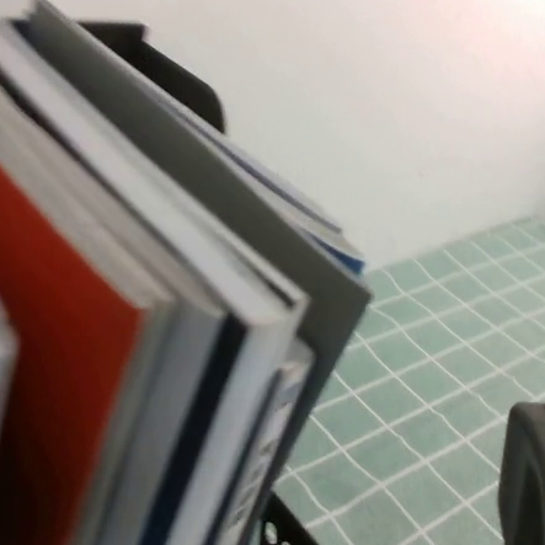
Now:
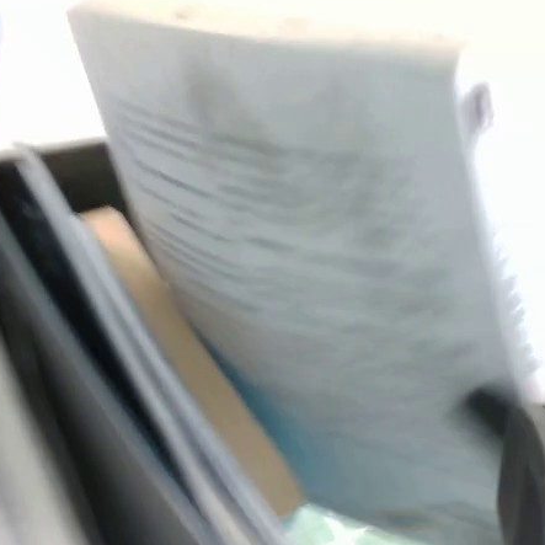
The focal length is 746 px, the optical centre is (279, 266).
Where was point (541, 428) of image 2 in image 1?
on the gripper
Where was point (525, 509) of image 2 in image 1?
on the gripper
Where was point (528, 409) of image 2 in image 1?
on the gripper
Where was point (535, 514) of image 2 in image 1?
on the gripper
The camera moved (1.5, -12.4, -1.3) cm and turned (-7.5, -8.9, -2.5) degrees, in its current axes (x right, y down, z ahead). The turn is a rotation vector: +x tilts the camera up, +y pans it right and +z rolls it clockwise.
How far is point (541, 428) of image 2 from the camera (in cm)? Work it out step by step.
In image 1: it moves with the camera, so can't triangulate
Depth: about 10.2 cm
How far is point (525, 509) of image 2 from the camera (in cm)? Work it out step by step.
In image 1: it moves with the camera, so can't triangulate
Depth: about 10.3 cm
